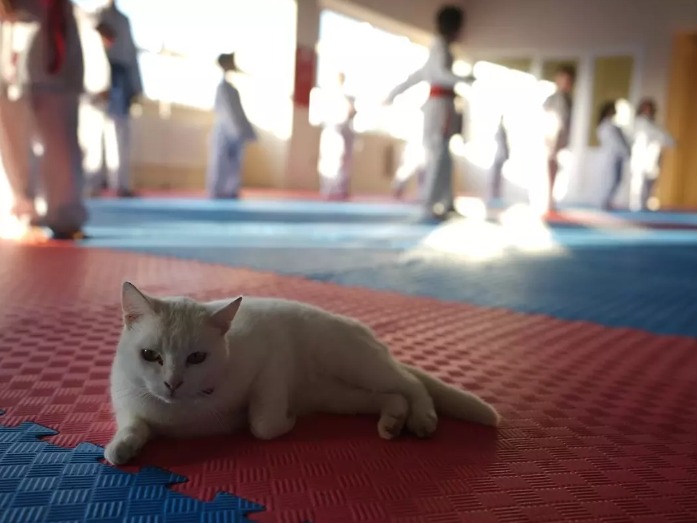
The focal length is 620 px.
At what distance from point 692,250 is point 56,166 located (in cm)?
460

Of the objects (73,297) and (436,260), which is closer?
(73,297)

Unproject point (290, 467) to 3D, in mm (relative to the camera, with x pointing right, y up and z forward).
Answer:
(-103, -364, 1095)

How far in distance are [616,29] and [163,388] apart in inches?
577

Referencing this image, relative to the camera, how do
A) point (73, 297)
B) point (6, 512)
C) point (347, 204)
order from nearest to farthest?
point (6, 512) < point (73, 297) < point (347, 204)

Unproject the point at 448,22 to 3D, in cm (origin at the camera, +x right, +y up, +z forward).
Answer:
(87, 209, 543)

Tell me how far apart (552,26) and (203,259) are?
1241cm

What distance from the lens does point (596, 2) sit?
12.4 meters

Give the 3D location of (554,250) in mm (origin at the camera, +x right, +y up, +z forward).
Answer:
(1525, 79, 4634)

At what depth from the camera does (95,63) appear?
572 cm

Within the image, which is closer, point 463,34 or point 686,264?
point 686,264

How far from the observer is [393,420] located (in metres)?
1.26

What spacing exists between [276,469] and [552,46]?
47.5 feet

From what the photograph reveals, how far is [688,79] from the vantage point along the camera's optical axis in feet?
46.3

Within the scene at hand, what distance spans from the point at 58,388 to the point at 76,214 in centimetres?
251

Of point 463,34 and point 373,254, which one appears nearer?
point 373,254

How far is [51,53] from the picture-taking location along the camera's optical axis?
3229 mm

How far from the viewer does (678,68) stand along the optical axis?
1333 cm

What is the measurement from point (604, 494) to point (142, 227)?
406 centimetres

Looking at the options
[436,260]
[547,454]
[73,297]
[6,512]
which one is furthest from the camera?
[436,260]

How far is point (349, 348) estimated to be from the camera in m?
1.30

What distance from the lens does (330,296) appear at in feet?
8.58

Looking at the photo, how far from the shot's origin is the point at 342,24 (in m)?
11.8
